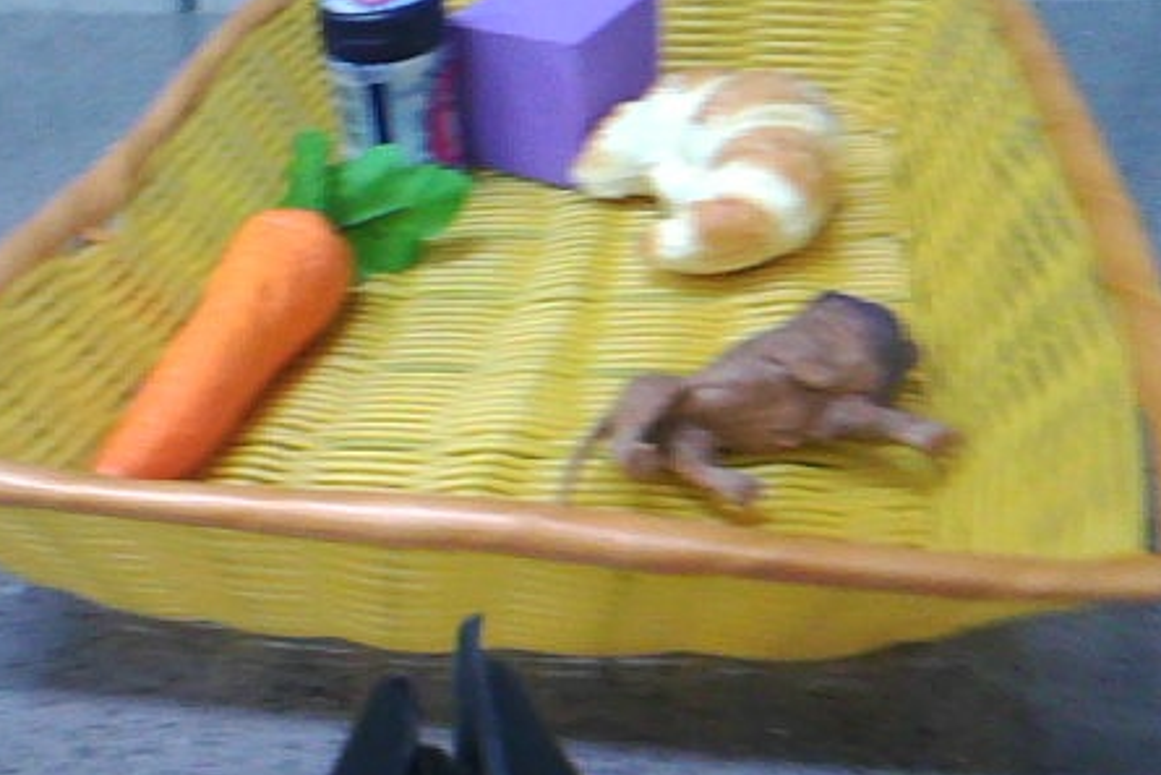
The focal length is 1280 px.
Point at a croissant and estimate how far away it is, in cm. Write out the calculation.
Pixel: (734, 150)
Edge pixels: (572, 172), (838, 172)
Size in pixels = 838 - 572 = 266 px
Real size ≈ 9.6 cm
Distance from the camera = focal length × real size / size in pixels = 1280 × 9.6 / 266 = 46.2 cm
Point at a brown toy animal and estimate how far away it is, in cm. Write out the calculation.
Pixel: (810, 382)
Edge pixels: (573, 457), (912, 364)
Size in pixels = √((912 - 573)² + (457 - 364)²) = 352 px
Real size ≈ 9.4 cm
Distance from the camera = focal length × real size / size in pixels = 1280 × 9.4 / 352 = 34.2 cm
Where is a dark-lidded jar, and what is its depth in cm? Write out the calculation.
Pixel: (382, 11)
Edge pixels: (329, 75), (451, 60)
Size in pixels = √((451 - 329)² + (75 - 60)²) = 123 px
Real size ≈ 4.4 cm
Distance from the camera = focal length × real size / size in pixels = 1280 × 4.4 / 123 = 45.8 cm
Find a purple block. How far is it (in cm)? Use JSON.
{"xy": [562, 43], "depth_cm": 45.9}
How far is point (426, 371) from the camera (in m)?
0.40
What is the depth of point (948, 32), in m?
0.48
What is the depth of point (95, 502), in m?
0.25
